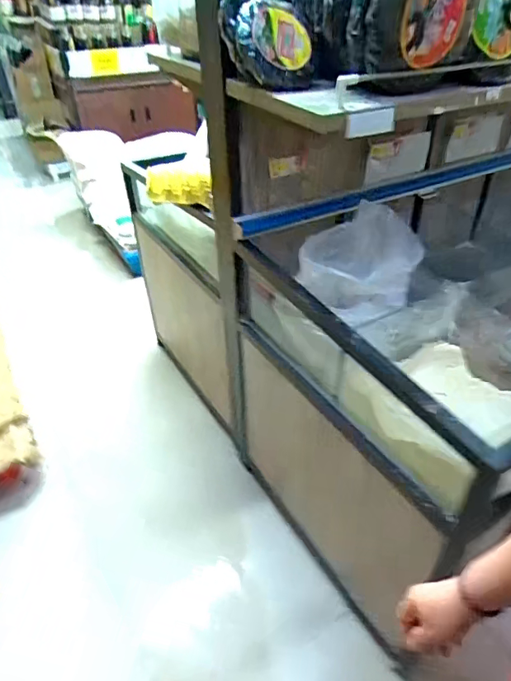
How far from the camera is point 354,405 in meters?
0.92

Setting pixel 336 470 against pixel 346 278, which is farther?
pixel 336 470

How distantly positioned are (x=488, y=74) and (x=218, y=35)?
472 millimetres

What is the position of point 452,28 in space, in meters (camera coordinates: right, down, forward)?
(0.313, -0.491, 0.774)

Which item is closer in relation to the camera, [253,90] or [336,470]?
[253,90]

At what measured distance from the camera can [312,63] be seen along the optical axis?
2.814 ft

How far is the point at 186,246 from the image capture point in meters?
1.48

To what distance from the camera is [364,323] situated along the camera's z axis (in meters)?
0.95

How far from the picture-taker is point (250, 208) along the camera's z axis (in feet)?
4.14

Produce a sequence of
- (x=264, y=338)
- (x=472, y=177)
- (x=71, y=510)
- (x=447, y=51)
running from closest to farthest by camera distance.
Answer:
(x=447, y=51), (x=264, y=338), (x=472, y=177), (x=71, y=510)

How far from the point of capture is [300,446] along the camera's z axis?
1.38m

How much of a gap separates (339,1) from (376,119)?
0.563 ft

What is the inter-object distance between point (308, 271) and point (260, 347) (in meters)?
0.29

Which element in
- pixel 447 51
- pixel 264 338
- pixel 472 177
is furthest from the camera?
pixel 472 177

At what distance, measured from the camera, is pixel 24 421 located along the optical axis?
5.222ft

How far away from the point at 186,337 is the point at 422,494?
1.07 m

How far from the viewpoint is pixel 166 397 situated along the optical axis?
163.3 cm

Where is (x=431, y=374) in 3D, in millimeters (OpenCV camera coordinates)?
(376, 73, 1008)

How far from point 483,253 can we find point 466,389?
68.2 cm

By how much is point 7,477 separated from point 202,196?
3.399ft

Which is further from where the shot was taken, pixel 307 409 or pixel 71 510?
pixel 71 510

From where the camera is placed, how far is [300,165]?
1055 millimetres

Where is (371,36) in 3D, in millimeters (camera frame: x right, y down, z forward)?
(174, -451, 736)
